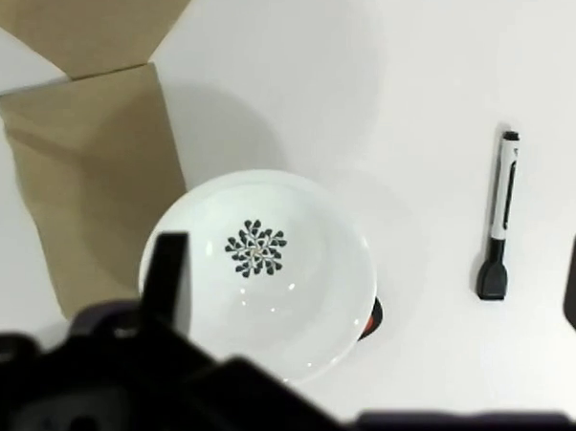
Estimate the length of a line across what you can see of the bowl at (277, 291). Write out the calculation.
True span ≈ 14.4 cm
Edge pixels: (168, 210), (362, 330)
Apparent span = √((362 - 168)² + (330 - 210)²) = 228 px
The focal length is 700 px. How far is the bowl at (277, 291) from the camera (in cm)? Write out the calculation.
Distance from the camera = focal length × true span / apparent span = 700 × 14.4 / 228 = 44.2 cm
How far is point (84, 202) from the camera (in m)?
0.47
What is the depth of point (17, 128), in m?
0.45
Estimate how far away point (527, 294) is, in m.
0.51
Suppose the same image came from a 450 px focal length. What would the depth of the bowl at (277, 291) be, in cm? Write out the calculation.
Distance from the camera = focal length × true span / apparent span = 450 × 14.4 / 228 = 28.4 cm
